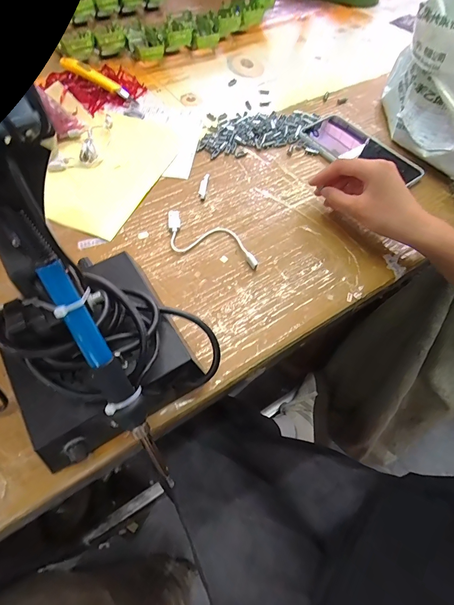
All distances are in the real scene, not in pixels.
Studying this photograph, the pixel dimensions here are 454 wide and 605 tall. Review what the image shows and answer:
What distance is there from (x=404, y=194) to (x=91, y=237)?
1.109 feet

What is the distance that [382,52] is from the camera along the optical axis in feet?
2.274

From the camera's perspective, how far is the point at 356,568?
36.8 centimetres

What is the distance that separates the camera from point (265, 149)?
0.458 metres

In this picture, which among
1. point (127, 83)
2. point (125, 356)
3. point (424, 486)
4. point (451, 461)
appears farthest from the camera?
point (451, 461)

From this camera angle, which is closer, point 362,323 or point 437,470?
point 362,323

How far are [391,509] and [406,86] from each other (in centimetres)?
57.4

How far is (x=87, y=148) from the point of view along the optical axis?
0.428 m

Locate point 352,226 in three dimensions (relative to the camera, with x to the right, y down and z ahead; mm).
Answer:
(149, -91, 387)

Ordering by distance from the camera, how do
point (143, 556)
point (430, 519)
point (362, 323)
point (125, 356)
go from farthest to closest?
point (143, 556) → point (362, 323) → point (430, 519) → point (125, 356)

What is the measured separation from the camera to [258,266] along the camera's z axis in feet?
1.163

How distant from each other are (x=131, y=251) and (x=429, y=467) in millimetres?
1154

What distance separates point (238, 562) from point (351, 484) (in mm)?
177

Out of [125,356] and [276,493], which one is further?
[276,493]

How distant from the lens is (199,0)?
725 millimetres

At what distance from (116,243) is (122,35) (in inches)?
15.57

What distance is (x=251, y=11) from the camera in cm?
58.8

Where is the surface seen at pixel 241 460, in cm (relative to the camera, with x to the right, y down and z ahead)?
(2.0, 22.1, 45.5)

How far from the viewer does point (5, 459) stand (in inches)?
10.09

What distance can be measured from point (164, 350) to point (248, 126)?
0.370 metres

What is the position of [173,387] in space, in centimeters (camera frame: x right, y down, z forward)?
(-4.4, 6.9, 26.4)

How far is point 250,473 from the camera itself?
440 mm
